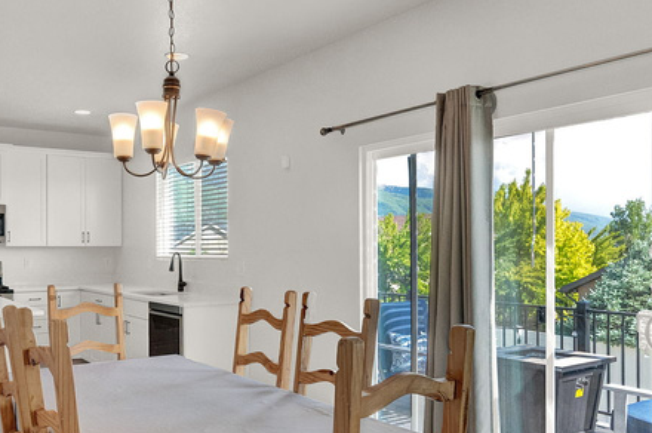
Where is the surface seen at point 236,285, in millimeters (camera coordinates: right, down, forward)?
(-735, 554, 5142)

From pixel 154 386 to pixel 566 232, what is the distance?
201cm

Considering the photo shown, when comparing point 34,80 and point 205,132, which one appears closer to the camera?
point 205,132

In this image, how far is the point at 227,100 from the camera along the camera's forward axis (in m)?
5.38

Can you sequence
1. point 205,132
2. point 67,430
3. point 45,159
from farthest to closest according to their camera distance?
point 45,159 > point 205,132 > point 67,430

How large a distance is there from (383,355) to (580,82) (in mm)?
1878

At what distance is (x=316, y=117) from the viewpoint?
14.7 ft

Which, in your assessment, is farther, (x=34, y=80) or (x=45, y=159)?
(x=45, y=159)

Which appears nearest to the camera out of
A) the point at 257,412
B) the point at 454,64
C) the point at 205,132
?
the point at 257,412

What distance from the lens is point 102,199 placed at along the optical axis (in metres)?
7.00

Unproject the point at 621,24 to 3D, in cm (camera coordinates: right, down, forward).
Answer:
(116, -76, 299)

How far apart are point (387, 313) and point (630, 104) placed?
173 centimetres

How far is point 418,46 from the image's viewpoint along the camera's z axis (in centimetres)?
380

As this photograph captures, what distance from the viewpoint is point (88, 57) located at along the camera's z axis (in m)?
4.40

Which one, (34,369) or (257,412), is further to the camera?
(257,412)

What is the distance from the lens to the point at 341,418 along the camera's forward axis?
49.4 inches

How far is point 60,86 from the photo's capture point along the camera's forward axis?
200 inches

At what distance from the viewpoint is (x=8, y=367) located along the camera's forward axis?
7.24 ft

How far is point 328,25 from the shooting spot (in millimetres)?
4051

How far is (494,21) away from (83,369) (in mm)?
2537

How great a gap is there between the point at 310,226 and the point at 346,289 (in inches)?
21.6

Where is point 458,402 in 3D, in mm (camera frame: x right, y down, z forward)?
(276, 409, 1474)

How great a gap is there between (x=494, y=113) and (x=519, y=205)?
46 centimetres
